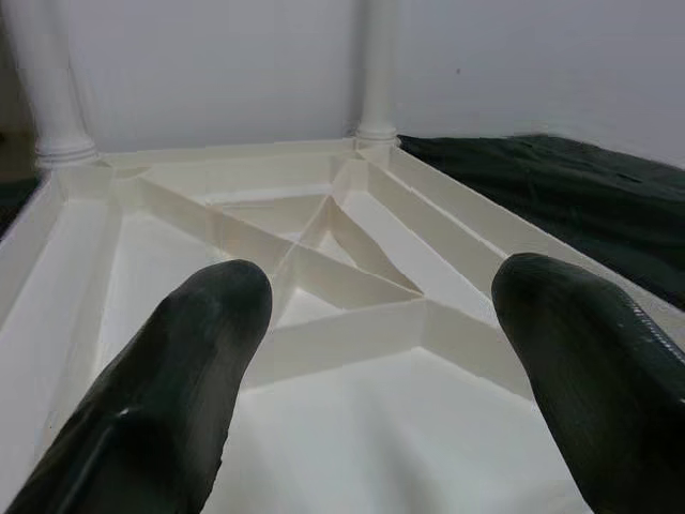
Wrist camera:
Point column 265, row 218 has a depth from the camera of 35.6 cm.
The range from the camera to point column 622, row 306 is 6.8 cm.
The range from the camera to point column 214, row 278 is 8.3 cm.
